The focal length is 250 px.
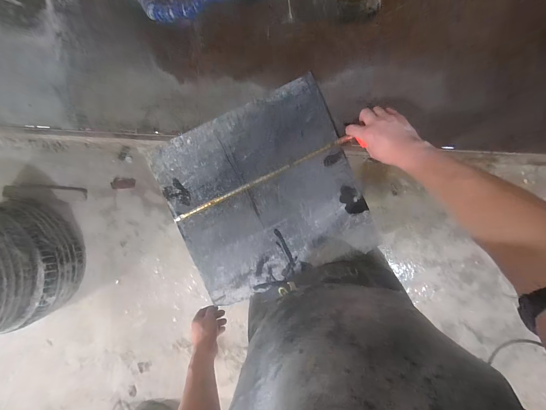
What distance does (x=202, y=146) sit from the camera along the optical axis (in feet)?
1.864

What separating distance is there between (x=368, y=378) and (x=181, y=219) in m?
0.492

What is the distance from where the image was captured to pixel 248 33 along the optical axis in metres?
0.512

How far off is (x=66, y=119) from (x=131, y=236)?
3.235 feet

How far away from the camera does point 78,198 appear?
1.338 meters

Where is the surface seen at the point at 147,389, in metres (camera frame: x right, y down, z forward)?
(-0.740, 1.089, 1.474)

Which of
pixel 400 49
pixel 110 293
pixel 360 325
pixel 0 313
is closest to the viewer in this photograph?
pixel 360 325

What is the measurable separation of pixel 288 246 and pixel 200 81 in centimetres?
41.8

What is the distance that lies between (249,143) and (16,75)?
22.00 inches

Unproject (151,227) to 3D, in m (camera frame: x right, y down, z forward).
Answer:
(-0.686, 0.127, 1.409)

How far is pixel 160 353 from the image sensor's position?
1.449m

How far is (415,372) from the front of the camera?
0.645 ft

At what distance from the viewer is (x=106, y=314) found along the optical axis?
147.7 cm

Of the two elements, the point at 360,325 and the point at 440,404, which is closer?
the point at 440,404

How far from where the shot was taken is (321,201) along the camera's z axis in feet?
1.831

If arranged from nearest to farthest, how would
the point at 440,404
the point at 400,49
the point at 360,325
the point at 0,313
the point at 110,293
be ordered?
the point at 440,404 < the point at 360,325 < the point at 400,49 < the point at 0,313 < the point at 110,293

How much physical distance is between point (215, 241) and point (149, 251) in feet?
3.239

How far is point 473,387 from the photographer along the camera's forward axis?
178 mm

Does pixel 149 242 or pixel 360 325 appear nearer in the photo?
pixel 360 325

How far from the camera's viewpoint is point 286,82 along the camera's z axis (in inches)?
21.27

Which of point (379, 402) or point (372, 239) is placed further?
point (372, 239)

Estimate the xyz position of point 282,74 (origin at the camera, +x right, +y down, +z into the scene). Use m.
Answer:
(0.020, -0.278, 0.535)

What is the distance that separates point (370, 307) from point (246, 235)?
332 mm
